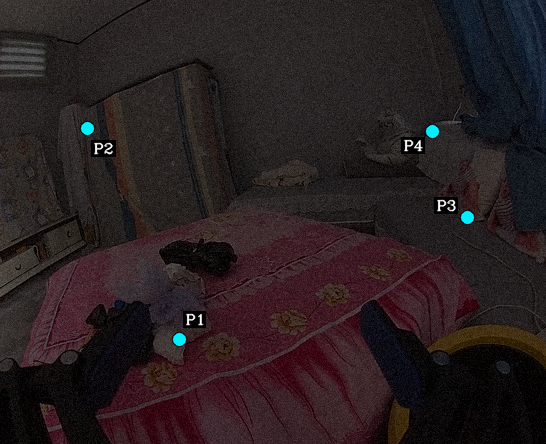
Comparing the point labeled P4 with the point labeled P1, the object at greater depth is the point labeled P4.
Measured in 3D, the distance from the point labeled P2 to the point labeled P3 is 3.31 m.
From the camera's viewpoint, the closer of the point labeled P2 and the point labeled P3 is the point labeled P3.
